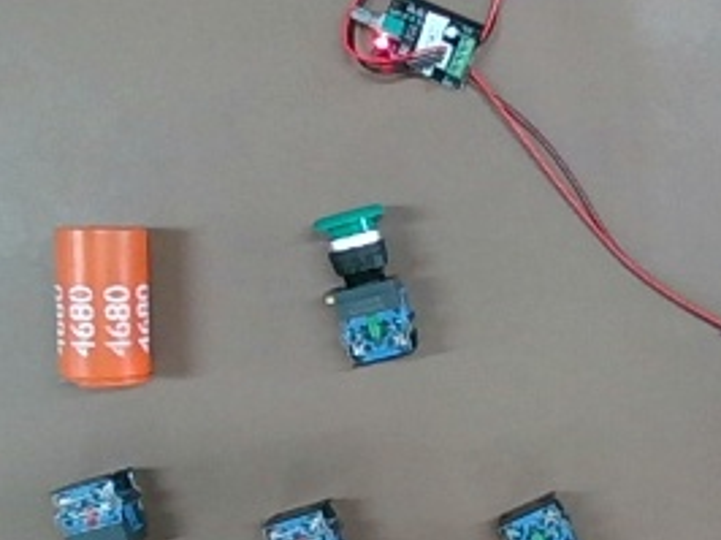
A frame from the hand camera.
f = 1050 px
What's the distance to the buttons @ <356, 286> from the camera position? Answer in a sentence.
From the lens, the buttons @ <356, 286> is about 0.551 meters away.

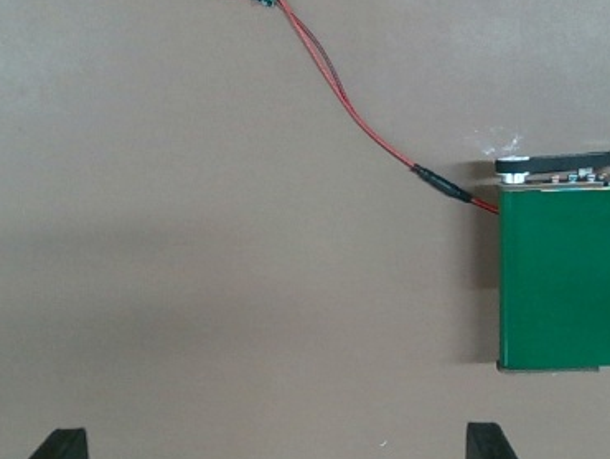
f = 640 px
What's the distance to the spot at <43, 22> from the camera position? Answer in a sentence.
From the lens, the spot at <43, 22> is about 0.563 meters away.

